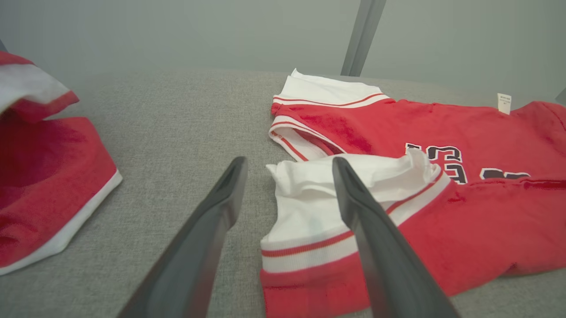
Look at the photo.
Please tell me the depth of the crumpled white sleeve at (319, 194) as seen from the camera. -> Approximately 14.4 centimetres.
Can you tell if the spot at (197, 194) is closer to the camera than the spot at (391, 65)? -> Yep.
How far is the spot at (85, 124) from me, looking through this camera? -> Approximately 16.3 centimetres.
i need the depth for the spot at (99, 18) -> Approximately 52.9 centimetres.
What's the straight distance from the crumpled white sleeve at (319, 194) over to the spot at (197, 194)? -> Approximately 9.4 centimetres.
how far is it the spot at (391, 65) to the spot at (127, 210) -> Approximately 79.8 centimetres.
